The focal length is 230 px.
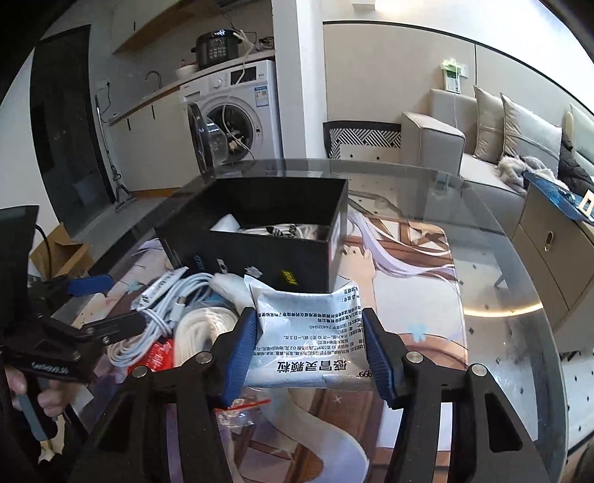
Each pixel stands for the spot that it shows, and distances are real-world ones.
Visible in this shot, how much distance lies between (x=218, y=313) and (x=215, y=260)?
0.049 metres

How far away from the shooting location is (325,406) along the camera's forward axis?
0.126 metres

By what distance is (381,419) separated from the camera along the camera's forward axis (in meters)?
0.111

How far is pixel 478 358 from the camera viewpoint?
5.03 inches

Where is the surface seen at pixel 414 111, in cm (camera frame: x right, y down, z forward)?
(76.0, -88.5, 120.7)

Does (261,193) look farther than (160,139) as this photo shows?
No

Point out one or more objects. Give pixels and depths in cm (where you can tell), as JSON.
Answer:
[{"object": "round glass table", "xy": [503, 260]}, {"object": "open black box", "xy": [260, 240], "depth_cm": 16.9}, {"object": "sofa", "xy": [451, 114], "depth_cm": 101.1}, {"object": "cream rope coil", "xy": [200, 326]}, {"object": "pale blue-white medicine sachet", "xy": [308, 335], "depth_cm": 10.7}]

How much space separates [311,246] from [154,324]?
0.472 ft

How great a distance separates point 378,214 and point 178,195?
44.3cm

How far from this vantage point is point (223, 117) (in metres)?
1.089

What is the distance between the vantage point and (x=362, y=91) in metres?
1.261

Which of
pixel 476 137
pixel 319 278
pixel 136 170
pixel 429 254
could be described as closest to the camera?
pixel 319 278

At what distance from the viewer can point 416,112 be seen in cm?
120.3

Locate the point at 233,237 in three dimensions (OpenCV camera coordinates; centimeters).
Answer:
(-4.9, -0.3, 17.5)

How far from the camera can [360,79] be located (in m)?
1.210

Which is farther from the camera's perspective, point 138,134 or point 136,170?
point 136,170

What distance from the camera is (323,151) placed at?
57.54 inches

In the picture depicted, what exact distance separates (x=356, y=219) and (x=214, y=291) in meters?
0.211
